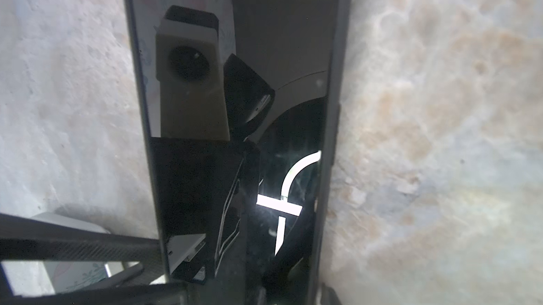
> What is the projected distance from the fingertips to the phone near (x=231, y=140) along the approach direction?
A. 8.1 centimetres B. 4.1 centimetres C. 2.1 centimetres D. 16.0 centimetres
C
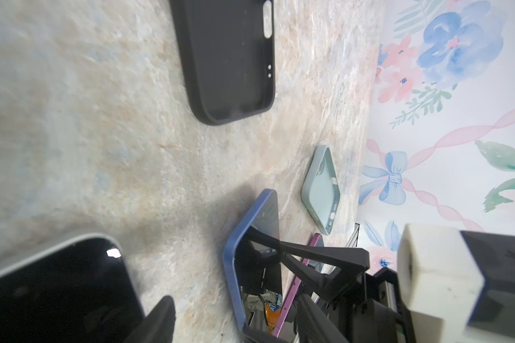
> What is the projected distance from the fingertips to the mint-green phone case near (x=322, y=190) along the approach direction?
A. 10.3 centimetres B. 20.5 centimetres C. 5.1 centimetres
B
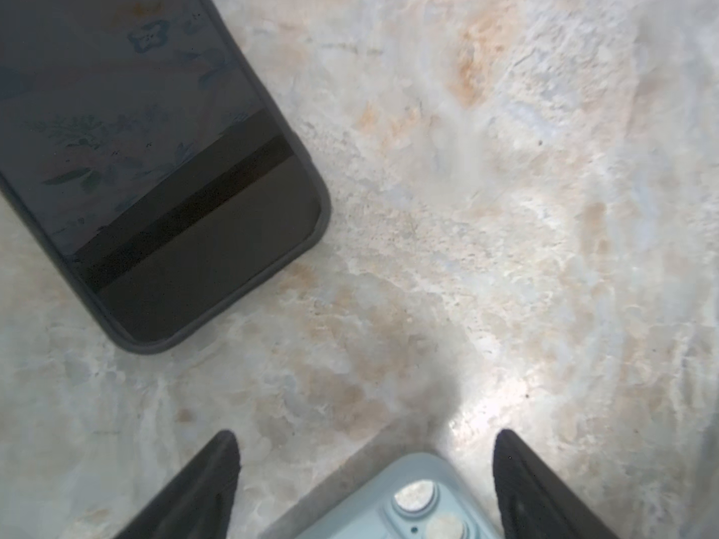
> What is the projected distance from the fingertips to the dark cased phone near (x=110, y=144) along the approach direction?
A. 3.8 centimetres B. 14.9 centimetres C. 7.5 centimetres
A
